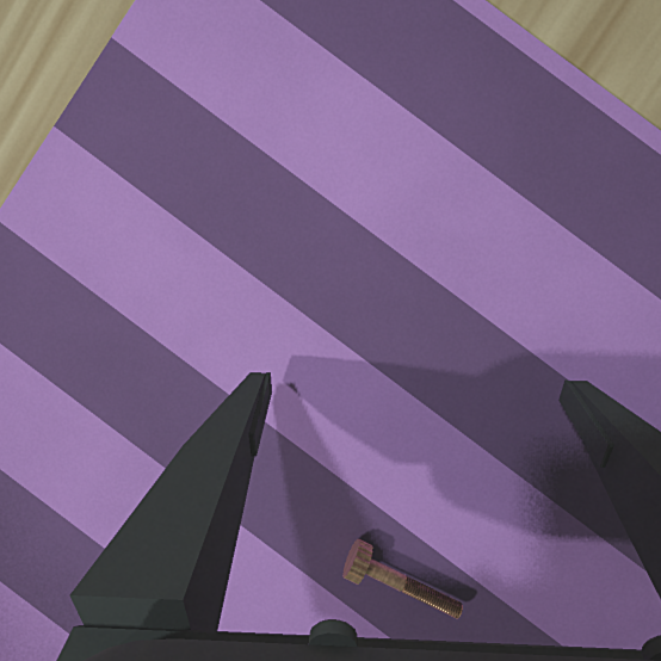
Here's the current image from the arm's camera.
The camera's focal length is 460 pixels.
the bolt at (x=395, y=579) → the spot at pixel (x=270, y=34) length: 13.7 cm
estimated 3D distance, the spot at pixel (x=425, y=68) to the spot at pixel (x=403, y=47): 0.7 cm
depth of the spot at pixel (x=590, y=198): 11.1 cm
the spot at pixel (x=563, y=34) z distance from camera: 11.1 cm
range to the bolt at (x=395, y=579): 11.4 cm
